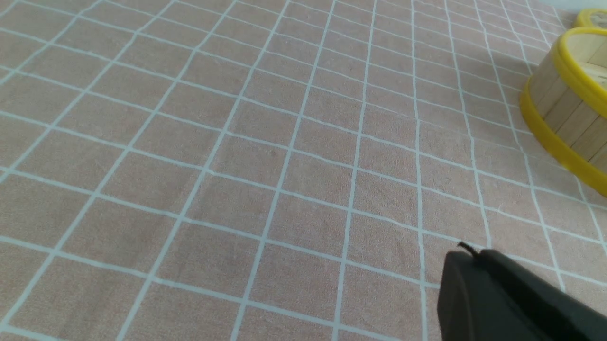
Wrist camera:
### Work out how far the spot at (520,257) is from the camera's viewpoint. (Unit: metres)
approximately 0.304 metres

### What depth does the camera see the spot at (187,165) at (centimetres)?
approximately 28.4 centimetres

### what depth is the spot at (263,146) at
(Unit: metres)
approximately 0.317 metres

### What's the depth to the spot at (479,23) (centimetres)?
approximately 63.0 centimetres

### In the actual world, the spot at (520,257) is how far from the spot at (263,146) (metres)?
approximately 0.200 metres

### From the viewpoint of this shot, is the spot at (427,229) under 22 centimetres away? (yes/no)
no

